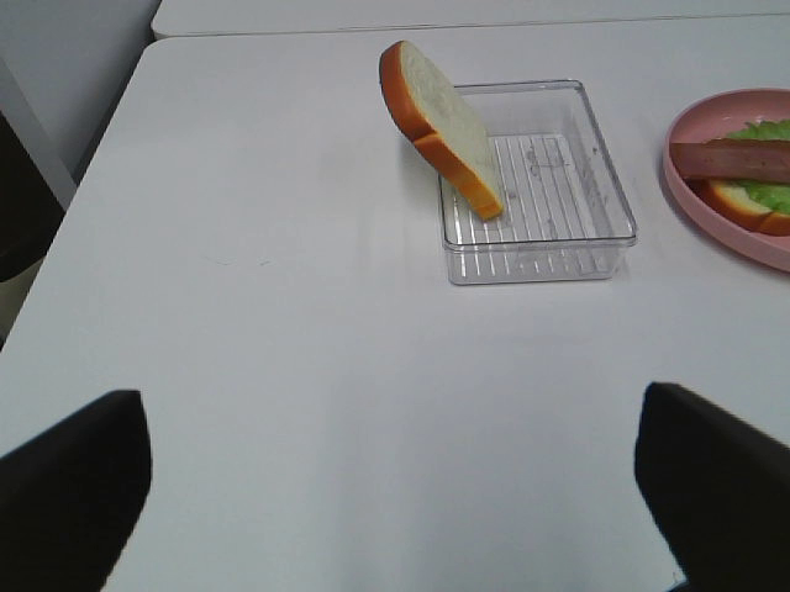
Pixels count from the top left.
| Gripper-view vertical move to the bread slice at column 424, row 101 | up |
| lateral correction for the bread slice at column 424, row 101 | right |
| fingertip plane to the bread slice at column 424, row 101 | 13.7 in |
